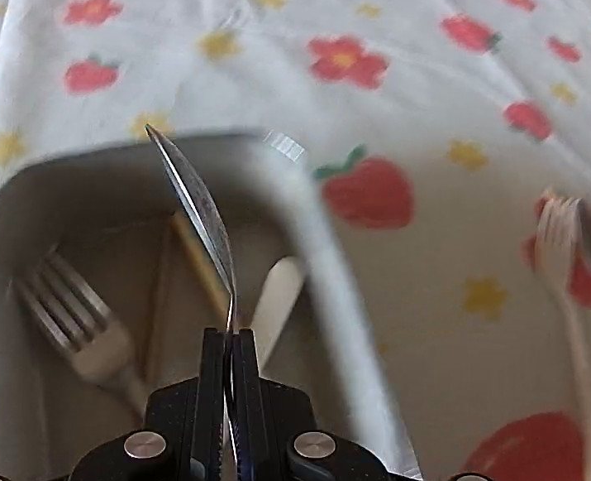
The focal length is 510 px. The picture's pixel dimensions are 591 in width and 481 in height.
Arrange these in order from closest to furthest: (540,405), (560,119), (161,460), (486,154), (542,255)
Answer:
(161,460), (540,405), (542,255), (486,154), (560,119)

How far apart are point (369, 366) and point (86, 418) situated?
0.359 ft

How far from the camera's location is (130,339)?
19.7 cm

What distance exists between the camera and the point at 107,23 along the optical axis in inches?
12.25

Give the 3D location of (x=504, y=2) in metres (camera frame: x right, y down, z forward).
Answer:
(0.200, -0.214, 0.406)

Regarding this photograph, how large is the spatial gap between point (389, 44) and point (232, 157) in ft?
0.630

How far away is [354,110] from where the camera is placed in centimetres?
29.1

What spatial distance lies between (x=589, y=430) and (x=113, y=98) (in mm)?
308

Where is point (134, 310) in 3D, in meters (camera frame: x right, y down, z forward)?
(-0.067, 0.030, 0.205)

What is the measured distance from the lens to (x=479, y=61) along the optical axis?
0.341 meters

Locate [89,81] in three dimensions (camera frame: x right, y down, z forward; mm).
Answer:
(-122, -96, 277)

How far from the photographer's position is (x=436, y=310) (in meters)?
0.227

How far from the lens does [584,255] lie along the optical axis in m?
0.239

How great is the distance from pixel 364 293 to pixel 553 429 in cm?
11.2

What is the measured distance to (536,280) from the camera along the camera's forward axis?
0.244 m

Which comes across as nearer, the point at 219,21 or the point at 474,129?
the point at 474,129

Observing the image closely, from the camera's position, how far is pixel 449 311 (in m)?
0.228

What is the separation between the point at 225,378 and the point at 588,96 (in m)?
0.376

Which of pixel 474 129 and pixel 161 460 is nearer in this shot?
pixel 161 460

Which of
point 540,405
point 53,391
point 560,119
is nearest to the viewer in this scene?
point 53,391

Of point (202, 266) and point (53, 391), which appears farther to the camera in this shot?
point (202, 266)

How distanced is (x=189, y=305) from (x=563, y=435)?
0.182 metres

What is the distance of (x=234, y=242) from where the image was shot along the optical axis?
0.745 feet
